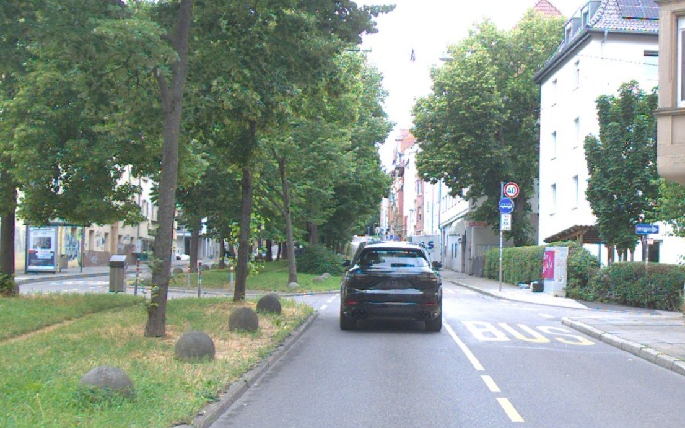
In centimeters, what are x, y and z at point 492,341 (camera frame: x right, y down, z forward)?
(268, 216, 1762)

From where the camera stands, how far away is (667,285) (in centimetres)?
3422

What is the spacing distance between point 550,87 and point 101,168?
4042 cm

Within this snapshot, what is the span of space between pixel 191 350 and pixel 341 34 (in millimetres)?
5792

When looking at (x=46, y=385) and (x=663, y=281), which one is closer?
(x=46, y=385)

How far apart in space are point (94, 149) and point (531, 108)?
1784 inches

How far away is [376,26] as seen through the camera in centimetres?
1652

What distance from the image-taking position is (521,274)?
45.9 metres

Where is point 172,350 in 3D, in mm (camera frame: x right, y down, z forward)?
(-2185, 1690, 13127)

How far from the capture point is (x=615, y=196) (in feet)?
118

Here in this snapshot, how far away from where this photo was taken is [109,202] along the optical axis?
67.4 feet

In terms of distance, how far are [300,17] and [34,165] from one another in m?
5.81

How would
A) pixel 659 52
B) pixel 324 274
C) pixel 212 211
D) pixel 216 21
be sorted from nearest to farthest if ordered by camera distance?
pixel 216 21, pixel 659 52, pixel 212 211, pixel 324 274

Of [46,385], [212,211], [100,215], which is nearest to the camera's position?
[46,385]

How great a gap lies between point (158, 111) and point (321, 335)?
472cm

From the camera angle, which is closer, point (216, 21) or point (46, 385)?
point (46, 385)

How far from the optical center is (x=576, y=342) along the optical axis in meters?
18.3

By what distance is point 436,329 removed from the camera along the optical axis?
18.8 metres

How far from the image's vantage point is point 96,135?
20.3 meters

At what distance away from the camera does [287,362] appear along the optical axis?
44.9 ft

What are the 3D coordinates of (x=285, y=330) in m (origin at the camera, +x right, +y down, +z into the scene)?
(-0.95, 1.87, 16.87)

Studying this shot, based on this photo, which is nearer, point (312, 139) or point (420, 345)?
point (420, 345)

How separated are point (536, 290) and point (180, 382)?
99.8 feet
